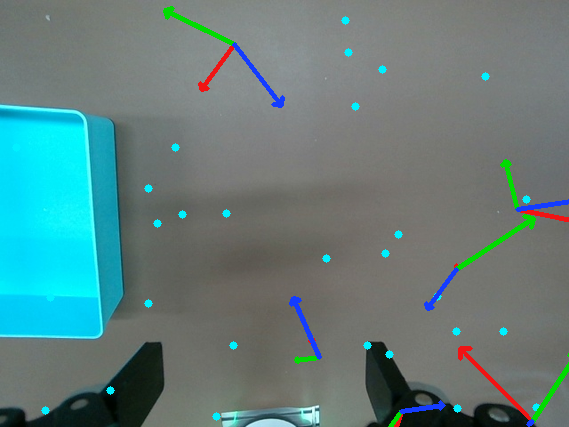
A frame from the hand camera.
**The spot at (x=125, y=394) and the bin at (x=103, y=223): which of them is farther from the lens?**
the bin at (x=103, y=223)

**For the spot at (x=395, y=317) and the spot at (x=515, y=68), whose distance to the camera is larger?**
the spot at (x=395, y=317)

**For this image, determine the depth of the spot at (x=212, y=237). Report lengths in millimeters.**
569 mm

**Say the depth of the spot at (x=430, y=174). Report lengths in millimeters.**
562 mm

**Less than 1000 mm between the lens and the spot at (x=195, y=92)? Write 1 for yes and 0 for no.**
1

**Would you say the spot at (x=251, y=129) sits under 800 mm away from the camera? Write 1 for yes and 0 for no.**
1

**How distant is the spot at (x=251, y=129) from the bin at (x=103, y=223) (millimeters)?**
251 mm

